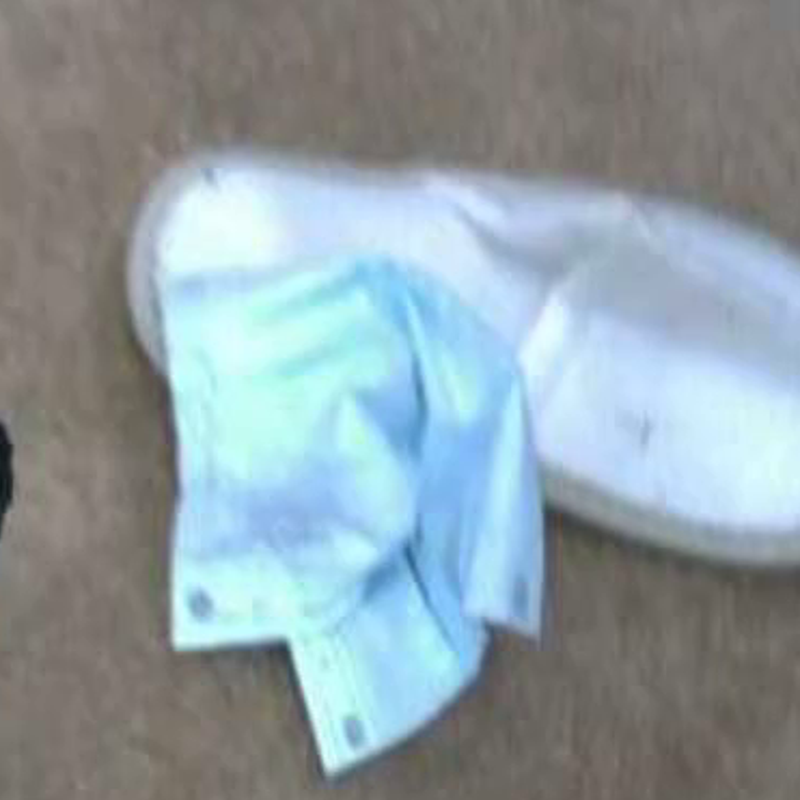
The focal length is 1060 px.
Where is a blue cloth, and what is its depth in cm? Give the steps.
Location: (359, 497)
Opposite edges: (175, 522), (539, 509)
Size in pixels = √((539 − 175)² + (522 − 509)²) = 364 px
True size ≈ 10.4 cm
Distance from the camera = focal length × true size ÷ size in pixels = 1060 × 10.4 ÷ 364 = 30.3 cm
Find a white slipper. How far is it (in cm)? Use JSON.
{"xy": [704, 367], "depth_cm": 35.1}
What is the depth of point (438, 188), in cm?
37.2
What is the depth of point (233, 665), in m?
0.304
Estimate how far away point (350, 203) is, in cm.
36.1
